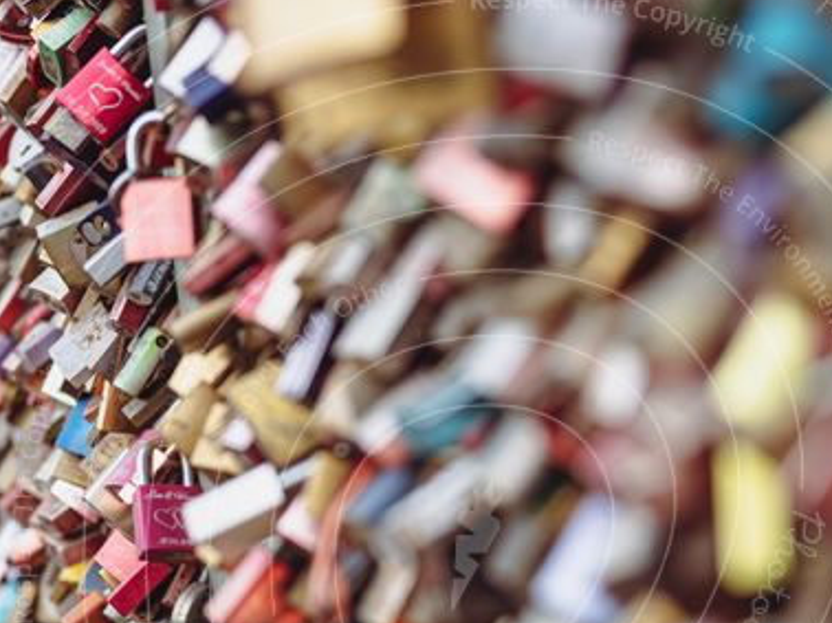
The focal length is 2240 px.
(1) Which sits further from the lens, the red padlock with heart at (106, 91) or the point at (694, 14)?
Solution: The red padlock with heart at (106, 91).
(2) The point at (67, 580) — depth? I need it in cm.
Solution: 107.5 centimetres.
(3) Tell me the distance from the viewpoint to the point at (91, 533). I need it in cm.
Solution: 105.6 centimetres.
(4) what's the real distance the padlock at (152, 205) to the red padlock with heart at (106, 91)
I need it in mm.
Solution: 62 millimetres.
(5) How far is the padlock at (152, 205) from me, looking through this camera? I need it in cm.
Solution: 99.5 centimetres.
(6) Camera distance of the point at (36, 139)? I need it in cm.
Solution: 105.0 centimetres.
